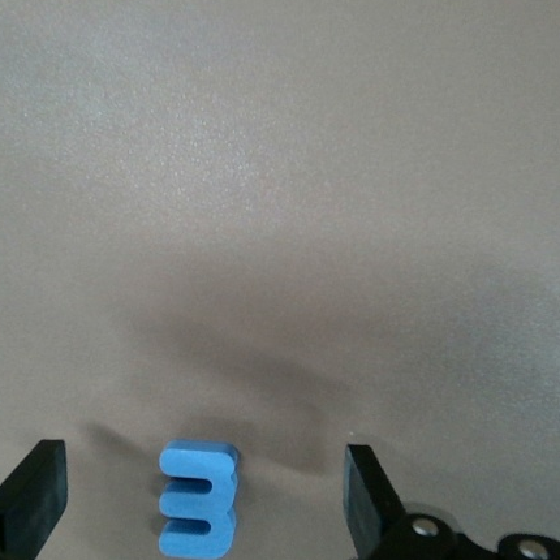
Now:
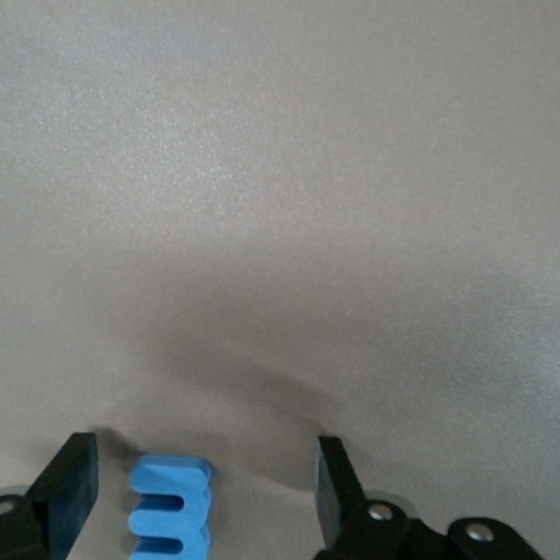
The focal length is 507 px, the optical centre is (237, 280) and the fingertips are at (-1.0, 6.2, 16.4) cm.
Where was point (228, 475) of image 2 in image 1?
[254, 461]
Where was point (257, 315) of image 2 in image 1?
[282, 307]
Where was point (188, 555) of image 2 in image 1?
[215, 536]
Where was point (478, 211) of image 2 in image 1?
[499, 207]
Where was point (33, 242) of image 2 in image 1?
[67, 236]
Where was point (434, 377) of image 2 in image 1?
[454, 367]
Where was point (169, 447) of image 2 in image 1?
[198, 433]
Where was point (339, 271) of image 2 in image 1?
[362, 265]
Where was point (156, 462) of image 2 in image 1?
[185, 447]
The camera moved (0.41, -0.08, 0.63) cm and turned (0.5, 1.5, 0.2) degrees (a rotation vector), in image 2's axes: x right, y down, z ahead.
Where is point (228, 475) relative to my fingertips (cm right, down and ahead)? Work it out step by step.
Same point in image 1: (254, 461)
Lens distortion: small
With the camera's turn undone = (254, 461) rotated by (-0.5, -1.5, -0.2) degrees = (241, 466)
Shift in x = 241 - 228 = 13 px
Pixels from centre = 241 - 237 = 4 px
Depth = (focal length * move right - pixels from centre * move ahead) / shift = (507 * 0.41 - 4 * 0.63) / 13 = (207.87 - 2.52) / 13 = 205.35 / 13 = 15.8 cm
Right of the camera = (x - centre x) * depth / focal length = (228 - 237) * 15.8 / 507 = -0.3 cm
Down from the camera = (y - centre y) * depth / focal length = (475 - 280) * 15.8 / 507 = 6.1 cm
From the fingertips = (right, down, depth) - fingertips = (-0.3, 6.1, 15.8) - (-1.0, 6.2, 16.4) = (0.7, -0.1, -0.6) cm
If I closed now, would that point be between the fingertips? yes
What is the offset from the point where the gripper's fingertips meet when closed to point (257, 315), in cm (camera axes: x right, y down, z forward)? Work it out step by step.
Same point in image 1: (282, 307)
Lens distortion: small
With the camera's turn undone = (282, 307) rotated by (-0.5, -1.5, -0.2) degrees = (269, 311)
Shift in x = 269 - 257 = 12 px
Pixels from centre = 269 - 237 = 32 px
Depth = (focal length * move right - pixels from centre * move ahead) / shift = (507 * 0.41 - 32 * 0.63) / 12 = (207.87 - 20.16) / 12 = 187.71 / 12 = 15.6 cm
Right of the camera = (x - centre x) * depth / focal length = (257 - 237) * 15.6 / 507 = 0.6 cm
Down from the camera = (y - centre y) * depth / focal length = (315 - 280) * 15.6 / 507 = 1.1 cm
From the fingertips = (right, down, depth) - fingertips = (0.6, 1.1, 15.6) - (-1.0, 6.2, 16.4) = (1.6, -5.1, -0.8) cm
If I closed now, would that point be between the fingertips? no
